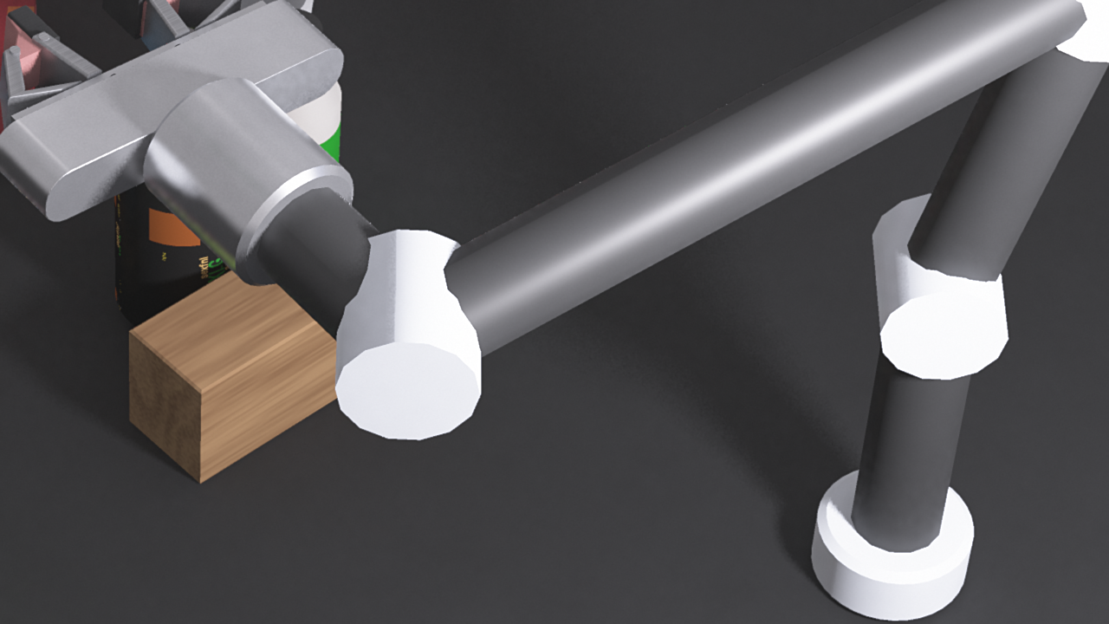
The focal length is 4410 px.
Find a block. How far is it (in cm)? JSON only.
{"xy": [227, 373], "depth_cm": 211.2}
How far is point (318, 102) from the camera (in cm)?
218.2
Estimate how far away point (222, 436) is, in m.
2.139
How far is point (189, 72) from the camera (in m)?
1.837
